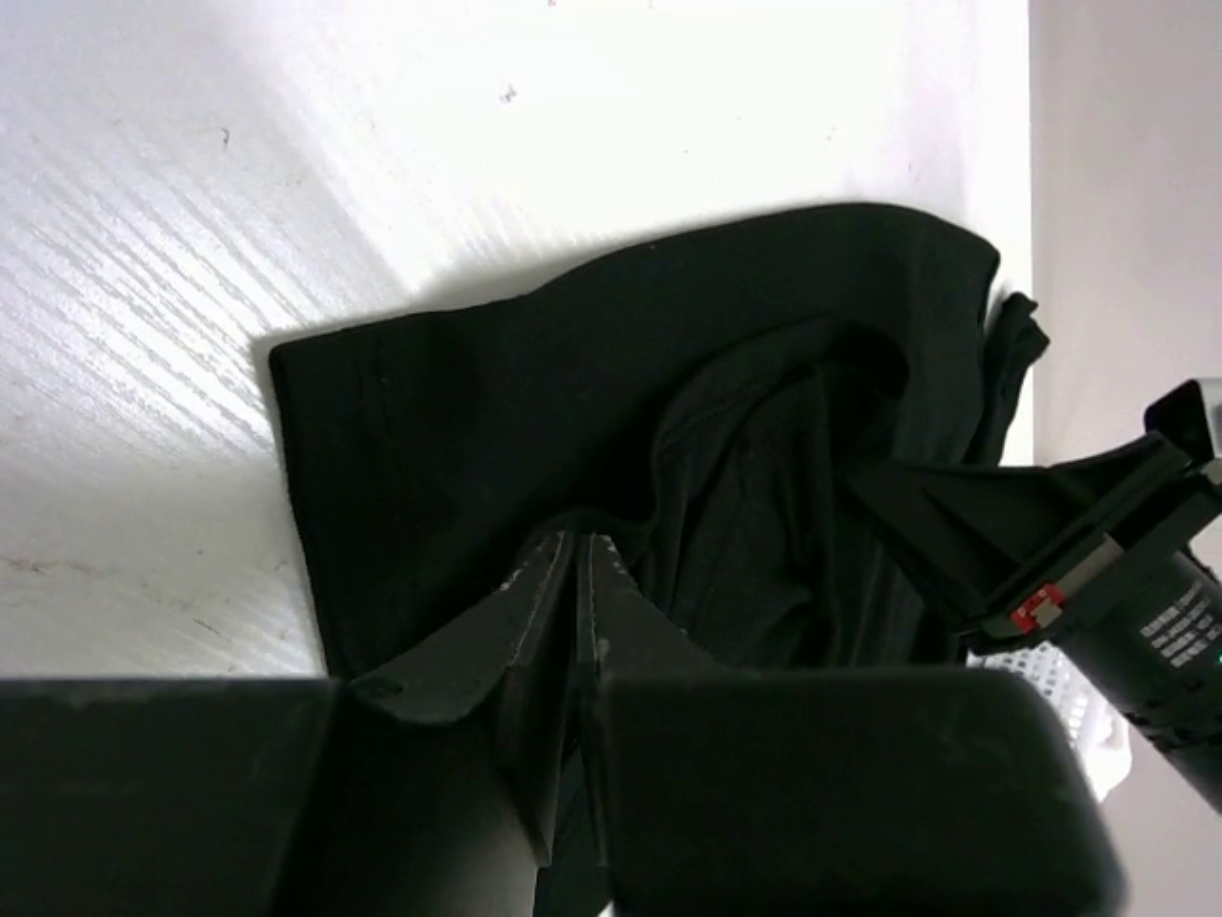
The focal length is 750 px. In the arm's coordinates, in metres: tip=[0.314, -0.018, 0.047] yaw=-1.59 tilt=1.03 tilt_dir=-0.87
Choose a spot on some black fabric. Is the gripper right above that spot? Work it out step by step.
Black fabric: at (673, 400)
Where the gripper would land: (469, 519)
Error right in the image: about 0.074 m
Error up in the image: about 0.015 m
Image right, in the arm's axes = (cos(yaw), sin(yaw)) = (cos(-1.59), sin(-1.59)) = (-0.019, -1.000)
Image up, in the arm's axes = (-sin(yaw), cos(yaw)) = (1.000, -0.019)
Move = error right * image right + error up * image up = 0.074 * (-0.019, -1.000) + 0.015 * (1.000, -0.019) = (0.014, -0.074) m
Target = tip + move = (0.314, -0.018) + (0.014, -0.074) = (0.328, -0.092) m
Length of the move = sqrt(0.014^2 + (-0.074)^2) = 0.075 m
Lined up (within 0.02 m)? 0.075 >= 0.02, so no
